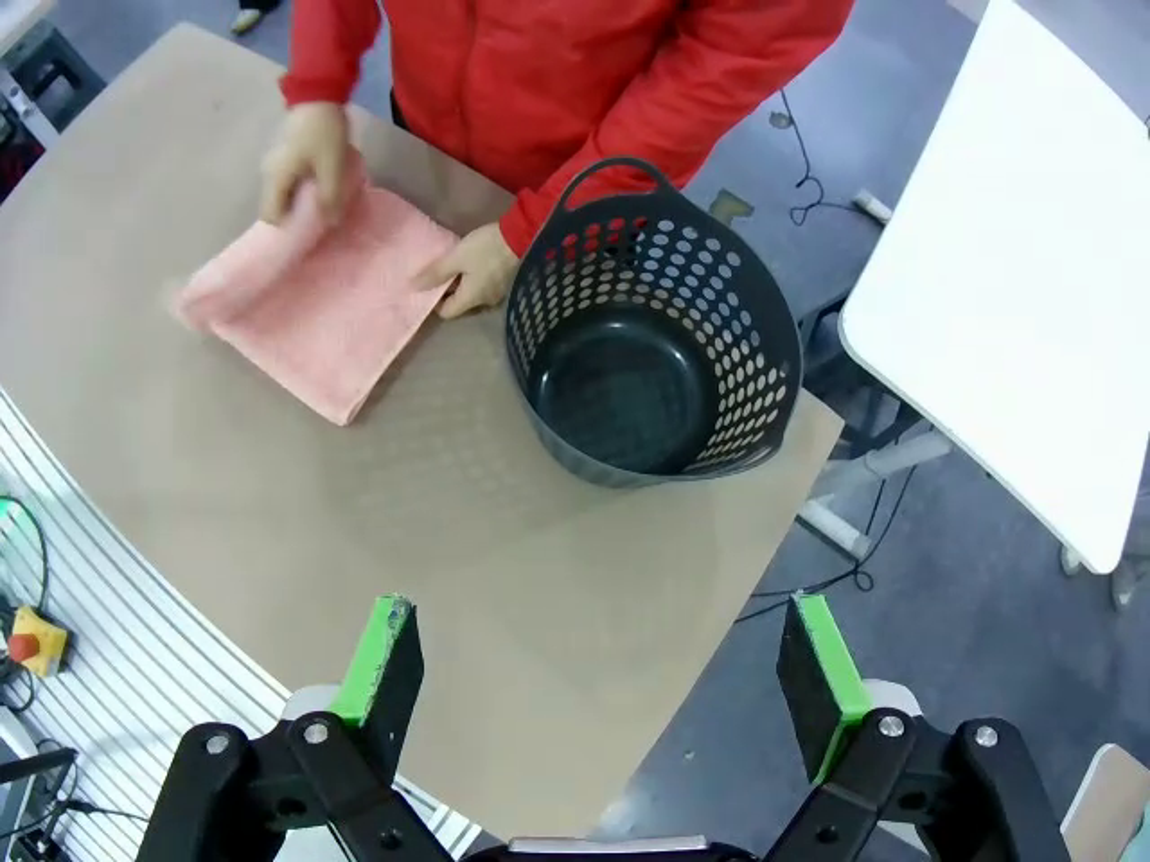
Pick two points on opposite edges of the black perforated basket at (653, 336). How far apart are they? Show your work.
Physical size ≈ 26.1 cm
Opposite edges: (527, 251), (774, 450)
Size in pixels = √((774 - 527)² + (450 - 251)²) = 317 px
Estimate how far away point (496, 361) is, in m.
0.694
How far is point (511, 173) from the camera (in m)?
0.719
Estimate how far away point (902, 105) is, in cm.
210.1
